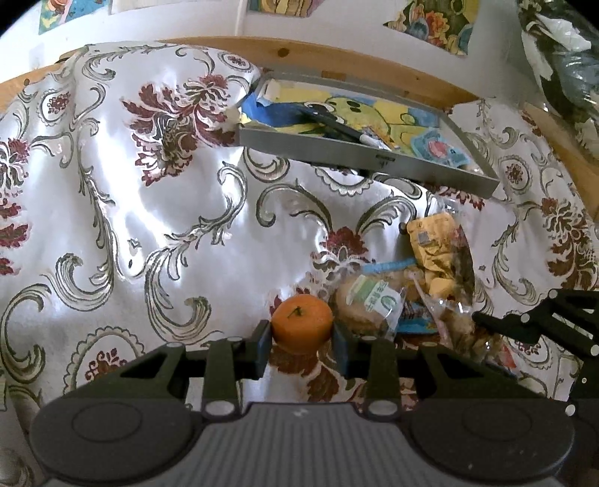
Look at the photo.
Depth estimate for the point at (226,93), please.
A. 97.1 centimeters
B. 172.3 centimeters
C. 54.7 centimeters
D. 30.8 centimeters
D. 30.8 centimeters
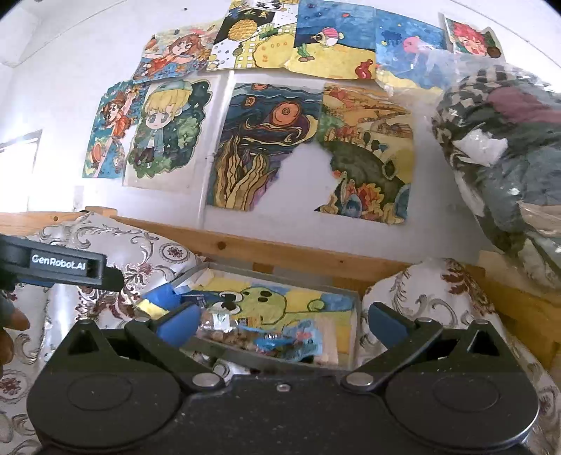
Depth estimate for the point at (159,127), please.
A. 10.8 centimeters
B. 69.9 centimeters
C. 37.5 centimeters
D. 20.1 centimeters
B. 69.9 centimeters
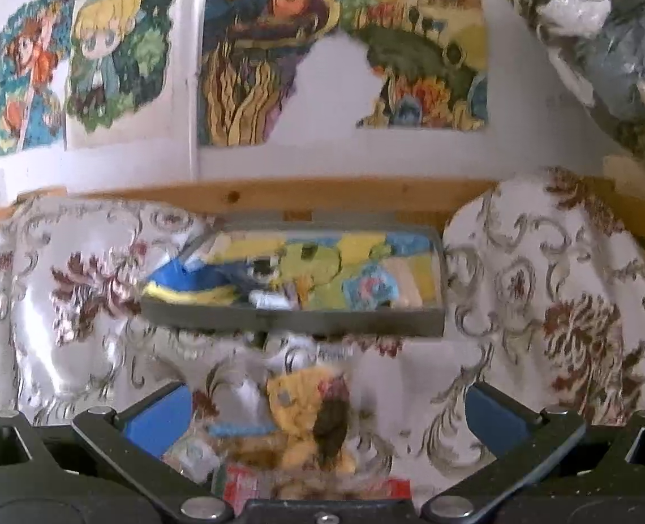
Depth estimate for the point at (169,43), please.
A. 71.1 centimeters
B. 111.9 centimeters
A. 71.1 centimeters
